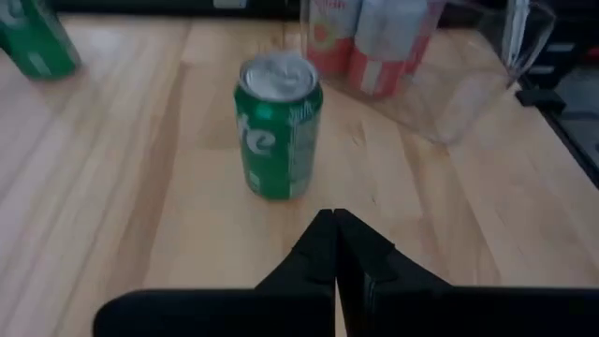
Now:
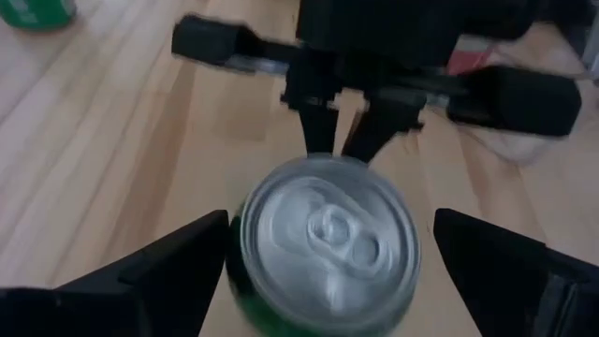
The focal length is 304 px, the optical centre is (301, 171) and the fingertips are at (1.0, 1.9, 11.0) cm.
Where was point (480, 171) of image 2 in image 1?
[415, 153]
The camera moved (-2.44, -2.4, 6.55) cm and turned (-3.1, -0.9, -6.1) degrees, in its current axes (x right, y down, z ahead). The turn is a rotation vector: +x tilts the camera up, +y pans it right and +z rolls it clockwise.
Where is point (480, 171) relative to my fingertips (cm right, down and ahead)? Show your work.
In image 1: (415, 153)
Lens distortion: small
Without the rotation = (415, 153) rotated by (3.1, 0.9, 6.1) degrees = (423, 149)
Parallax in x = 423 − 480 = -57 px
Pixels from centre = 423 − 301 = 122 px
Depth = (focal length × move right − pixels from centre × move ahead) / parallax = (304 × (-2.44) − 122 × 6.55) / (-57) = (-741.76 − 799.1) / (-57) = -1540.86 / (-57) = 27.0 cm
Right of the camera = (x − centre x) × depth / focal length = (480 − 301) × 27.0 / 304 = 15.9 cm
Down from the camera = (y − centre y) × depth / focal length = (171 − 171) × 27.0 / 304 = 0.0 cm
Offset = (right, down, depth) − fingertips = (15.9, 0.0, 27.0) − (1.0, 1.9, 11.0) = (14.9, -1.9, 16.0) cm
Between the fingers? no
